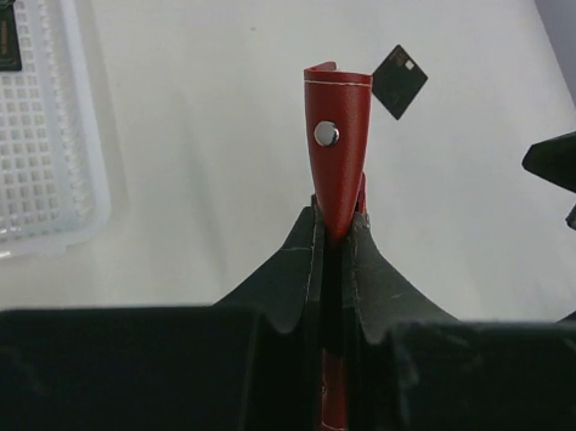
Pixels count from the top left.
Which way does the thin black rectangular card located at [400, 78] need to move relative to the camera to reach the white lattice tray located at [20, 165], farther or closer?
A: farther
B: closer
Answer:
B
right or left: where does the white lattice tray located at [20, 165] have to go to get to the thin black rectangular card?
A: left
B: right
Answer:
B
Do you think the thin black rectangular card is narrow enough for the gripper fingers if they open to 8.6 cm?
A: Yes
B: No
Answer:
A
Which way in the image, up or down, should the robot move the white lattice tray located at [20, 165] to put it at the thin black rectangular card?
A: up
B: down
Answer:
A
